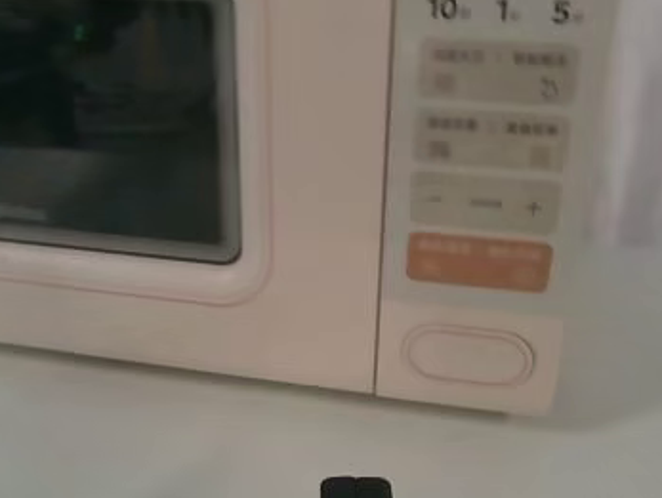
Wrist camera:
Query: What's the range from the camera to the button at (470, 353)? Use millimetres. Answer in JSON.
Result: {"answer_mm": 331}
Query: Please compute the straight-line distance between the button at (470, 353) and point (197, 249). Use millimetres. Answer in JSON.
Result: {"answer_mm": 130}
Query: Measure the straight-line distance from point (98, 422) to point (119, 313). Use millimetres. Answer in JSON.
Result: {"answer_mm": 51}
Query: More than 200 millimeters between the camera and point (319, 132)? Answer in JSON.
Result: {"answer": true}
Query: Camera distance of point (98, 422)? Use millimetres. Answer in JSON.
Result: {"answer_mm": 349}
